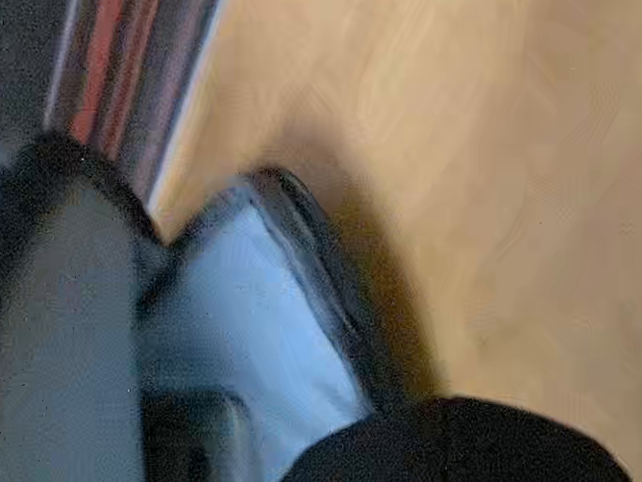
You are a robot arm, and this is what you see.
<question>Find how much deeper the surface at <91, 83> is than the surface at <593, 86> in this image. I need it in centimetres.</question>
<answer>17.1 centimetres</answer>
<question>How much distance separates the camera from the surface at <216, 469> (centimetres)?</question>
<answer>22.1 centimetres</answer>
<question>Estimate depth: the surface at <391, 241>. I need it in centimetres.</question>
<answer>20.1 centimetres</answer>
